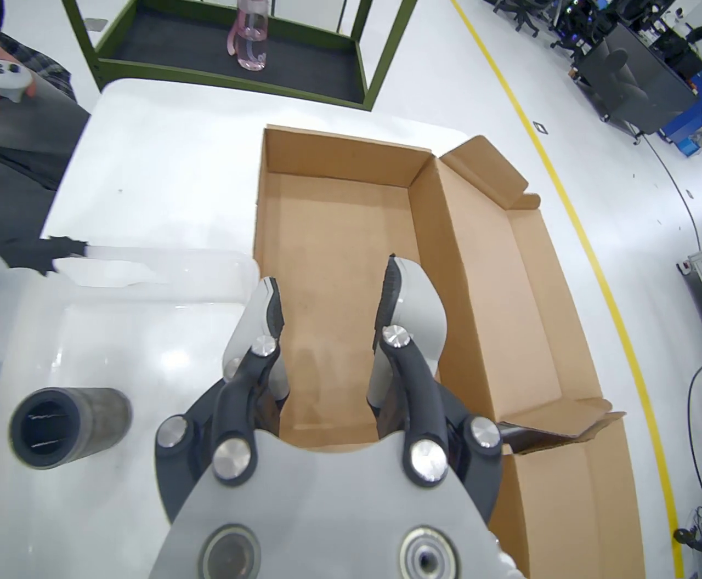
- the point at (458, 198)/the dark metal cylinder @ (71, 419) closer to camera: dark metal cylinder @ (71, 419)
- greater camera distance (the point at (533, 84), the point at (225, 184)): point at (533, 84)
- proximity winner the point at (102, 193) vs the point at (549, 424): point at (549, 424)
